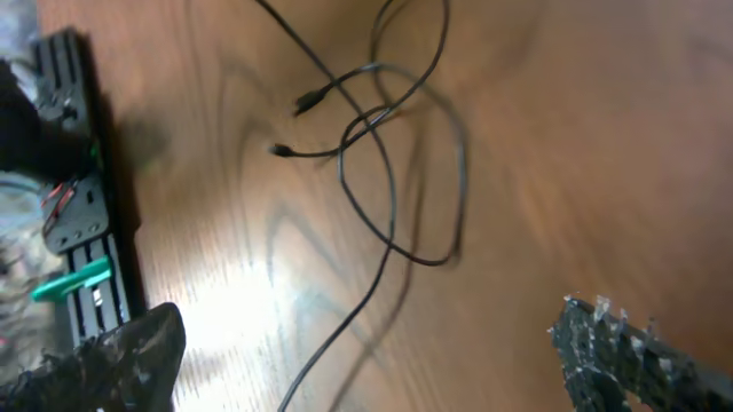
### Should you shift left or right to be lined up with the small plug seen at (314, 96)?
left

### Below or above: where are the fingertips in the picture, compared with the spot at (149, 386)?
above

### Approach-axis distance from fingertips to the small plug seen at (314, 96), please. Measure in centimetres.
around 35.9 centimetres

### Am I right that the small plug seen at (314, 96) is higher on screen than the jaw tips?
yes

